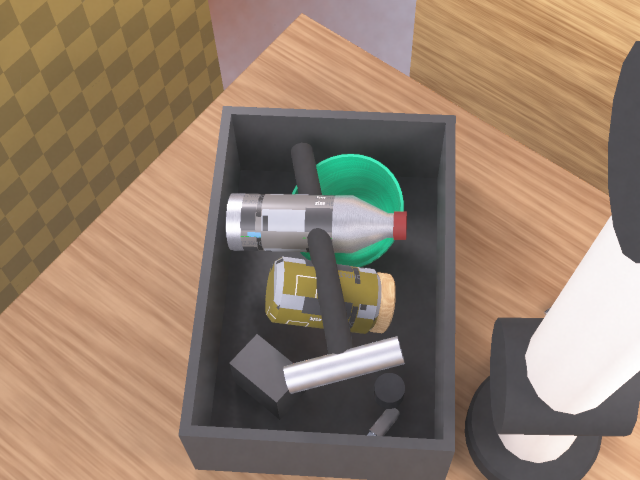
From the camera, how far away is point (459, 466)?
104.8cm

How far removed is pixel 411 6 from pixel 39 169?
55.61 inches

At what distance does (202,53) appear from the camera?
1581 millimetres

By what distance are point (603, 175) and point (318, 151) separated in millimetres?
720

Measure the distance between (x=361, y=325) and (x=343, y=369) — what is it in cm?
9.8

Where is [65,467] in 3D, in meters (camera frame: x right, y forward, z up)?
(-0.268, 1.057, -0.240)

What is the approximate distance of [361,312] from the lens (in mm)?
1006

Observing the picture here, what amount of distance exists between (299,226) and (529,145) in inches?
33.83

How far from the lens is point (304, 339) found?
3.662ft

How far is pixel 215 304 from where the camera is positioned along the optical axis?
1.070 metres

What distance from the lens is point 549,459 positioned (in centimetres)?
100.9

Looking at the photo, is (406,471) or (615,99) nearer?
(615,99)

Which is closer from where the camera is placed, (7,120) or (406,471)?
(406,471)

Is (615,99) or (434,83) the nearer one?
(615,99)

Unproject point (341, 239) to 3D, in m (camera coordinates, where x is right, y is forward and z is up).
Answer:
(0.022, 1.034, 0.001)

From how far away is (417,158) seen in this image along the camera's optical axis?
1.175 m

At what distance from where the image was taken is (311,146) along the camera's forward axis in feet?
3.829
